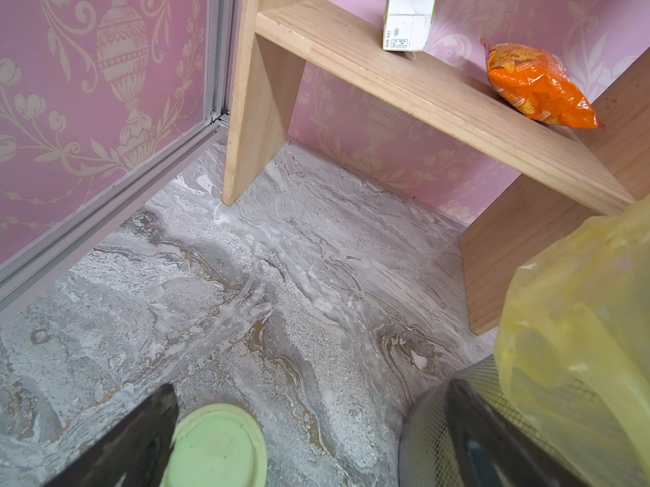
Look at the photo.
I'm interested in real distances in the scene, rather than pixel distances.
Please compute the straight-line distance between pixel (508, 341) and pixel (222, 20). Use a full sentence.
Taking depth into account, pixel (508, 341) and pixel (222, 20) are 562 mm apart.
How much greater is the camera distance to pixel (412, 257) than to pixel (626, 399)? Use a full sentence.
Compared with pixel (626, 399), pixel (412, 257) is farther from the lens by 351 mm.
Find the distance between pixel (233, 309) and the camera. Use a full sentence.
The estimated depth of pixel (233, 309) from the camera is 289 mm.
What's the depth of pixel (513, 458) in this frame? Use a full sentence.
Looking through the camera, pixel (513, 458) is about 67 mm away.
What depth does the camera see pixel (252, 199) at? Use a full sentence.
Along the camera's viewing axis, pixel (252, 199) is 399 mm out.
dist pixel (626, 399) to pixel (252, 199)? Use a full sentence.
The distance separating pixel (626, 399) and pixel (252, 199) is roughly 383 mm.
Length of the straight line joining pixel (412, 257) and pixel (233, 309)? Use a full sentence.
From pixel (412, 257) to pixel (233, 309) it is 291 mm.
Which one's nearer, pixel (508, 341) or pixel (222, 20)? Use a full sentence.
Looking at pixel (508, 341) and pixel (222, 20), the camera sits closer to pixel (508, 341).
